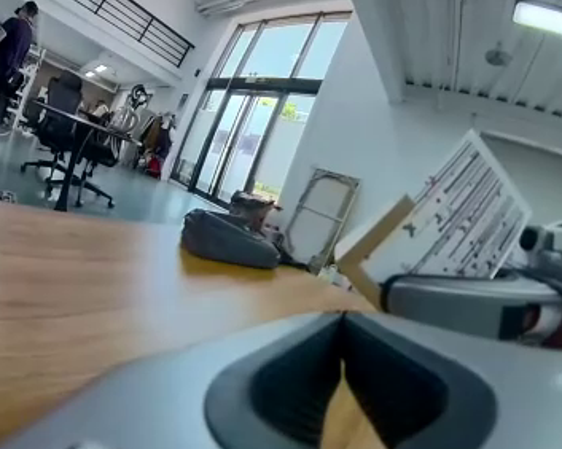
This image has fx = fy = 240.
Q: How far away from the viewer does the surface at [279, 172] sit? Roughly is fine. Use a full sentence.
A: The estimated depth of the surface at [279, 172] from the camera is 3.8 m.
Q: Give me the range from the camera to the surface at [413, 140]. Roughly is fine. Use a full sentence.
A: The distance between the lens and the surface at [413, 140] is 2.6 m.
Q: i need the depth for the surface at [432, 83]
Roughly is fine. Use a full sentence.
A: In this image, the depth of the surface at [432, 83] is roughly 2.3 m.
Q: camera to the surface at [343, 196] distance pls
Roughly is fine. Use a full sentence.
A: Along the camera's viewing axis, the surface at [343, 196] is 2.9 m out.
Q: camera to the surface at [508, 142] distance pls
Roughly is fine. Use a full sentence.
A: Along the camera's viewing axis, the surface at [508, 142] is 2.0 m out.
